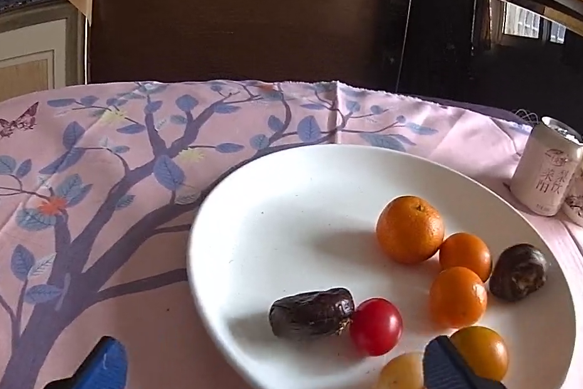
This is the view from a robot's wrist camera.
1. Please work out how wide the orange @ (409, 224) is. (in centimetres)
A gripper closing on the orange @ (409, 224) needs an opening of about 4.4 centimetres.
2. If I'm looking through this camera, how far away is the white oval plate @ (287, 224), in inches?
From the viewpoint of this photo, the white oval plate @ (287, 224) is 10.7 inches away.
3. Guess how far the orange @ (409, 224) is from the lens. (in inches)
The orange @ (409, 224) has a depth from the camera of 9.2 inches.
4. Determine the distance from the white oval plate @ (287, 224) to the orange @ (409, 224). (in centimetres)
As the crow flies, the white oval plate @ (287, 224) to the orange @ (409, 224) is 8.6 centimetres.
